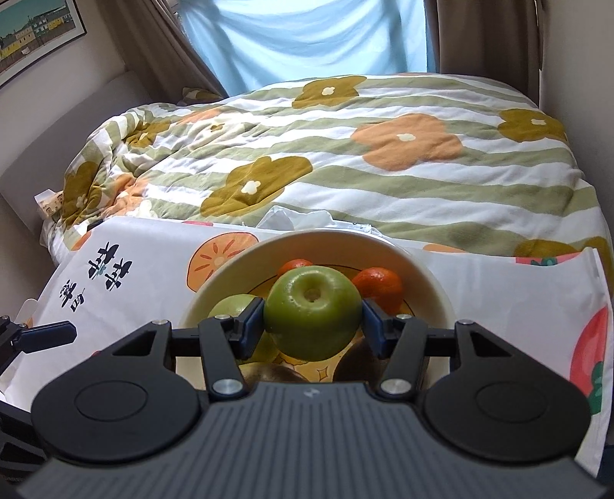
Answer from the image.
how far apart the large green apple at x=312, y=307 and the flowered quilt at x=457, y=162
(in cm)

Roughly 60.7 centimetres in a straight line.

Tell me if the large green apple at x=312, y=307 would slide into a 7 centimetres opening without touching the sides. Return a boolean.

True

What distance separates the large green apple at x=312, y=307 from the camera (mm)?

Roughly 118 millimetres.

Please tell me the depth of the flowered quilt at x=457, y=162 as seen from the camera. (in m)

Somewhere near 0.581 metres.

